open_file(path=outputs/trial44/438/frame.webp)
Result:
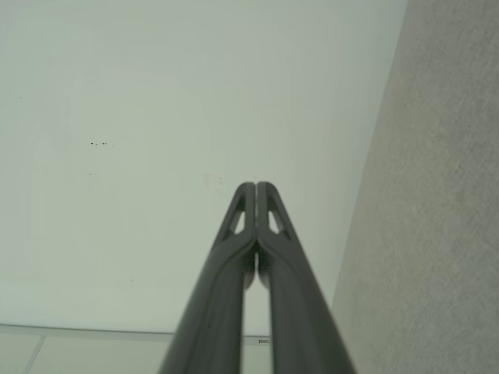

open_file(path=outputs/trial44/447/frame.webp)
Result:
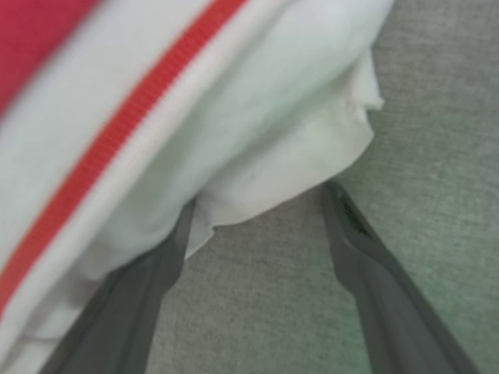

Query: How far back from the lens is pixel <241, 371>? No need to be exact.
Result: 105 millimetres
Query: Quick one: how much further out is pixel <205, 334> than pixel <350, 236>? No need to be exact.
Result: 25 millimetres
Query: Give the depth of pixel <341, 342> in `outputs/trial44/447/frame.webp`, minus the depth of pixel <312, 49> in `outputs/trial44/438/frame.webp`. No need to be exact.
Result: -433 millimetres
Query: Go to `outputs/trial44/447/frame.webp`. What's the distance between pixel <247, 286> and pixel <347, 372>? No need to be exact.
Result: 41 millimetres
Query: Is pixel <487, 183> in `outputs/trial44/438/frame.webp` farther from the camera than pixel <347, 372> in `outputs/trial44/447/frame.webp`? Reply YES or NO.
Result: YES
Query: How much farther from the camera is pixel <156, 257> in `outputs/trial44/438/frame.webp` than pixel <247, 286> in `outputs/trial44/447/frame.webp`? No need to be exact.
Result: 799 millimetres
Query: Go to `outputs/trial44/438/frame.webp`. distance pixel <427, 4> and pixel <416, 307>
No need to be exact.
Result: 255 millimetres
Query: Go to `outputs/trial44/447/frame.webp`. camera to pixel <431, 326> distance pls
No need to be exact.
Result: 62 millimetres
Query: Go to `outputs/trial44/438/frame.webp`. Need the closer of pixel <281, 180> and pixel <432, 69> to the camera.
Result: pixel <432, 69>
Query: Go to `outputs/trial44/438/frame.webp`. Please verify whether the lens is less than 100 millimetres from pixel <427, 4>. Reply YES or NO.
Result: NO
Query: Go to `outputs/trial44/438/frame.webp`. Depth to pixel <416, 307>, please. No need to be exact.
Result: 273 millimetres
